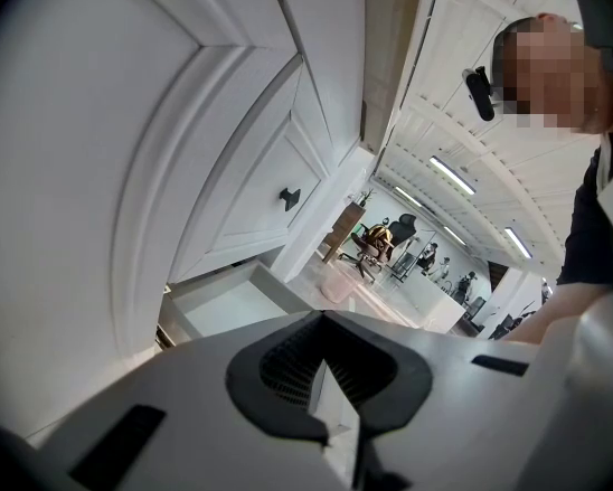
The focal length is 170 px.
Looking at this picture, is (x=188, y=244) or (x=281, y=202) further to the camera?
(x=281, y=202)

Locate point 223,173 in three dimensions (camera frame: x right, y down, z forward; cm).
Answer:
(-6.3, -5.2, 11.4)

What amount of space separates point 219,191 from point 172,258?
6.9cm

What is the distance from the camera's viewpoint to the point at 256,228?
0.238 meters

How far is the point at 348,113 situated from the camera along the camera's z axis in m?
0.204

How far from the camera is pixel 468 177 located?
2.613 metres

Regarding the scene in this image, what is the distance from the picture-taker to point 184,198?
0.330 ft

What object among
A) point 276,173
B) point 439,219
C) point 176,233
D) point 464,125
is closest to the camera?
point 176,233

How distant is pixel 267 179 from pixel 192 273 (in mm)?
128

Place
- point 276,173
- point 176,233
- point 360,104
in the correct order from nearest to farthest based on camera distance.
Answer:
point 176,233 → point 276,173 → point 360,104

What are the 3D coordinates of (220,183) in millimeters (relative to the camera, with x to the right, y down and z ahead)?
(-67, -46, 119)

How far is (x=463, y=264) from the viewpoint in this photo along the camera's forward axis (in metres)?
4.709

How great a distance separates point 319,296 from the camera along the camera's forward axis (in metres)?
1.247

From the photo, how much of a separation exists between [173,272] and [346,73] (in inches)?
10.39

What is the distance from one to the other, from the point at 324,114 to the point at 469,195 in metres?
5.335

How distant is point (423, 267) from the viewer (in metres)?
4.491

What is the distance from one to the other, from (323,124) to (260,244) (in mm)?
200

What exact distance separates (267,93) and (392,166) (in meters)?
6.267

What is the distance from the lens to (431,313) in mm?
3207

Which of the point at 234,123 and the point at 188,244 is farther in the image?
the point at 188,244

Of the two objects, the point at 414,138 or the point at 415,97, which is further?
the point at 414,138

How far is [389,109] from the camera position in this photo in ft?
0.634

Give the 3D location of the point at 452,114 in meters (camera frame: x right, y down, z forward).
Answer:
(2.266, -2.031, 1.629)
